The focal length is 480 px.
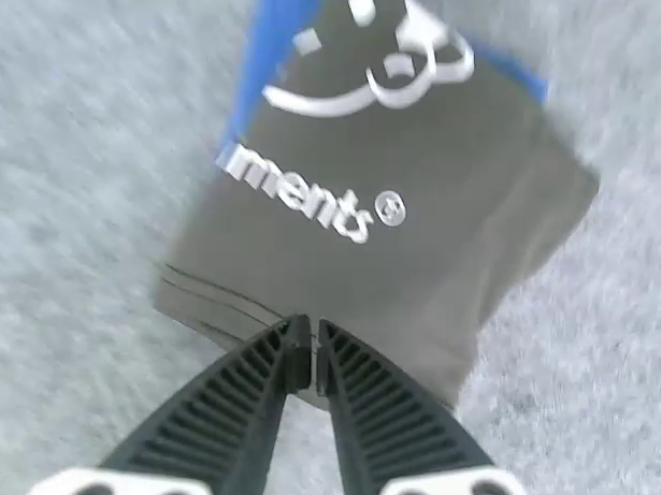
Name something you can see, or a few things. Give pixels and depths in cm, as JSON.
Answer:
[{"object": "folded black shirt", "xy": [400, 251], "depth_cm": 22.1}, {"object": "blue shirt", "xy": [255, 69], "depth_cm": 21.7}]

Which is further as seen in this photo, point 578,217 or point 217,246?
point 578,217

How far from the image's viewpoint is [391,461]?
84 mm

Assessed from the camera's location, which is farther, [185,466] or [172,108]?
[172,108]

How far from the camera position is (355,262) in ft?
0.720

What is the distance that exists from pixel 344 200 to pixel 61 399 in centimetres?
17.5

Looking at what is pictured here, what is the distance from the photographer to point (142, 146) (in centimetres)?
23.6

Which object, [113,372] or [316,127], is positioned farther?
[113,372]

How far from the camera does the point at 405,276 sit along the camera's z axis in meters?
0.224

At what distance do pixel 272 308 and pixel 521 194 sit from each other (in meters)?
0.129

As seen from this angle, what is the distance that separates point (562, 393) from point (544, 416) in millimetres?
17

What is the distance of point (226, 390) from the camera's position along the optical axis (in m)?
0.101

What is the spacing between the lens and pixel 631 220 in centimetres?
26.6

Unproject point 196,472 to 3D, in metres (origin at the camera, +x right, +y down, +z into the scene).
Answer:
(-0.022, 0.037, 0.080)

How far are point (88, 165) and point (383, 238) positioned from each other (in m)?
0.144

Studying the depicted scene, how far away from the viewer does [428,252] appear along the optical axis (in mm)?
223

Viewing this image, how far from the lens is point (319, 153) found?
0.689 feet

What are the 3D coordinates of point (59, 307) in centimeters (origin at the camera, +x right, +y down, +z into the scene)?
(-13.3, 3.0, 24.3)
